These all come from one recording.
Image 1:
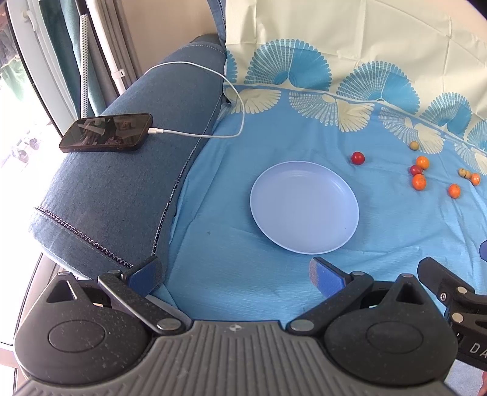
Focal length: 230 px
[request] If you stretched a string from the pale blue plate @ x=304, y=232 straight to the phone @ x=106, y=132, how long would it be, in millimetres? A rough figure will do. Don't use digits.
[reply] Three hundred fifty-four millimetres.
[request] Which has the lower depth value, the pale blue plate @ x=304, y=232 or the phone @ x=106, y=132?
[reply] The phone.
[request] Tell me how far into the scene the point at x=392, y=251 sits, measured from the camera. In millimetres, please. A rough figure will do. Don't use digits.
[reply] Three hundred twenty-three millimetres.
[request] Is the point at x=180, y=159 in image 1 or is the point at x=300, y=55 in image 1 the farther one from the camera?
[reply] The point at x=300, y=55 in image 1.
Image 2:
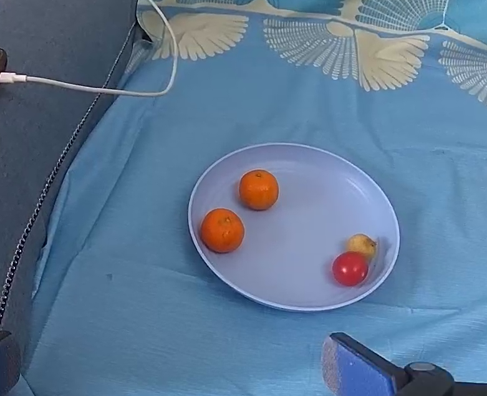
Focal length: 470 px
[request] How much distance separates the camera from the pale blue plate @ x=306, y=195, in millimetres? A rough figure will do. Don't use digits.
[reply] Four hundred fifty-eight millimetres.
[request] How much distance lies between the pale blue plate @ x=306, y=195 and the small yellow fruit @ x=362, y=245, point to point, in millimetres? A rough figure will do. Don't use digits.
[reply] Eighty-four millimetres.
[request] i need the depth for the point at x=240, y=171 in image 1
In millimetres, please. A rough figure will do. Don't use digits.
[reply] Four hundred fifty-one millimetres.
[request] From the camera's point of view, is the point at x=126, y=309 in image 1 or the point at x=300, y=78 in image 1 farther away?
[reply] The point at x=300, y=78 in image 1.
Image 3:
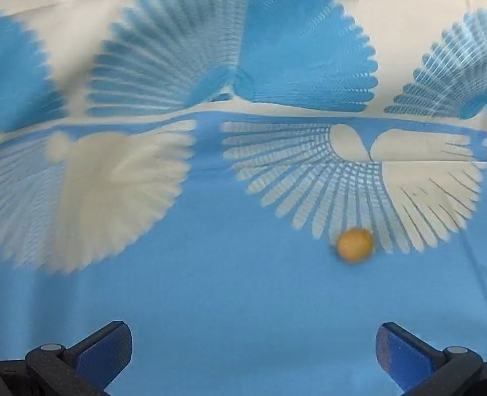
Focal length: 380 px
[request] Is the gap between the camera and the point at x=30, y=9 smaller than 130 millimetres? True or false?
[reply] False.
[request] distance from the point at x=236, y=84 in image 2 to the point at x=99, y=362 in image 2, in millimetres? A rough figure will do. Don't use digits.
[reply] Three hundred ninety-one millimetres.
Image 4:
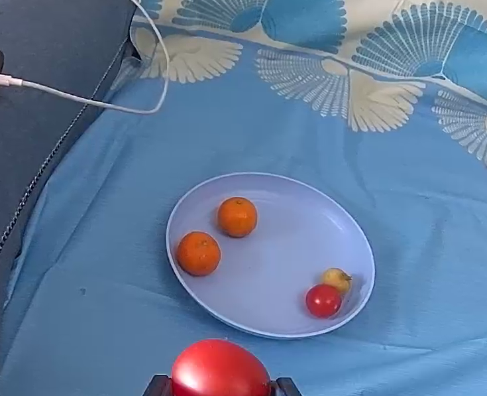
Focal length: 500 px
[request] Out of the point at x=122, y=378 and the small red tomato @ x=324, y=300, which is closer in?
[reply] The point at x=122, y=378.
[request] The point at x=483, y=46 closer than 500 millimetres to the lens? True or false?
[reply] False.
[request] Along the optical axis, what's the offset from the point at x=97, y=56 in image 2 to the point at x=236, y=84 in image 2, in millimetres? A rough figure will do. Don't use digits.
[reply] Ninety-one millimetres.
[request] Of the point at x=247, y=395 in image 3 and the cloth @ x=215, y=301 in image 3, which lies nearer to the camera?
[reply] The point at x=247, y=395 in image 3.
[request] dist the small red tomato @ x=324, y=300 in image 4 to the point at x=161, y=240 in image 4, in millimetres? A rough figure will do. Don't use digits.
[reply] One hundred fifty-eight millimetres.
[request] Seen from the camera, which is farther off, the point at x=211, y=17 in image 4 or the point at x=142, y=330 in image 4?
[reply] The point at x=211, y=17 in image 4.
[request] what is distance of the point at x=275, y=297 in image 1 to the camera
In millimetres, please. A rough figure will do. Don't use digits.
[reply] Three hundred four millimetres.
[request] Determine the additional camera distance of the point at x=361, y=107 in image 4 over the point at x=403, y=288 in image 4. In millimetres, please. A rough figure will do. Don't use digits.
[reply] Two hundred twenty-six millimetres.
